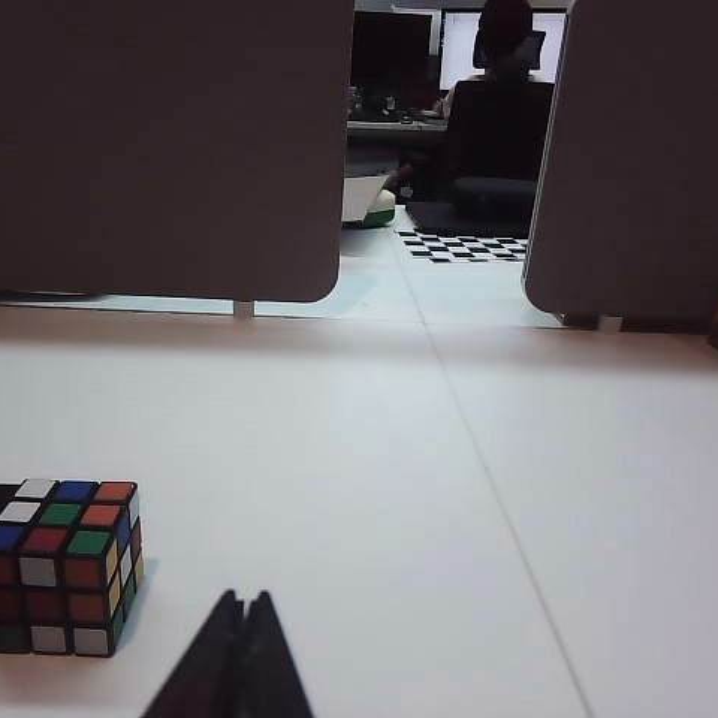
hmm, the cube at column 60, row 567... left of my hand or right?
Left
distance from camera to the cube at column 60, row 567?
Approximately 295 millimetres
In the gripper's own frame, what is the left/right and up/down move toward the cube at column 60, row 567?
103 millimetres to the left and 150 millimetres down
